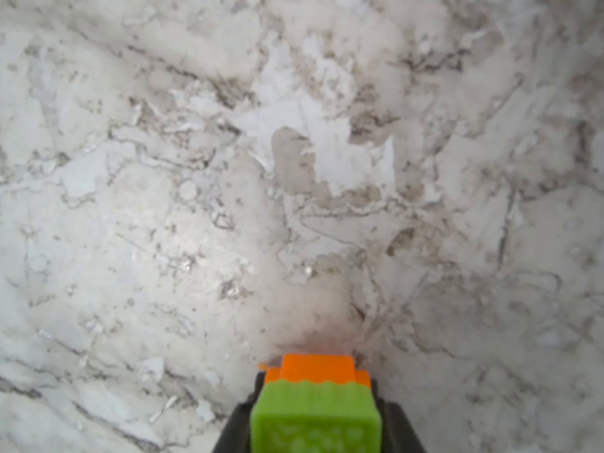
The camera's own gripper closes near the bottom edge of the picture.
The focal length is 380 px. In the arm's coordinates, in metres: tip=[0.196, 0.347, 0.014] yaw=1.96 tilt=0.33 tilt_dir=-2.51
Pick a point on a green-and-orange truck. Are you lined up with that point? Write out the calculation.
Green-and-orange truck: pixel (314, 440)
Spot straight below the gripper: (309, 429)
Error right in the picture ≈ 0.002 m
Error up in the picture ≈ 0.011 m (measured in the arm's xy plane; from this camera angle, the point appears below the landing spot)
Picture right, in the arm's axes = (cos(yaw), sin(yaw)) = (cos(1.96), sin(1.96)) = (-0.379, 0.925)
Picture up, in the arm's axes = (-sin(yaw), cos(yaw)) = (-0.925, -0.379)
Move = error right × picture right + error up × picture up = 0.002 × (-0.379, 0.925) + 0.011 × (-0.925, -0.379) = (-0.011, -0.002) m
Goal = tip + move = (0.196, 0.347) + (-0.011, -0.002) = (0.185, 0.345) m
Distance to move = √((-0.011)² + (-0.002)²) = 0.011 m
Lined up (within 0.02 m)? 0.011 < 0.02, so yes
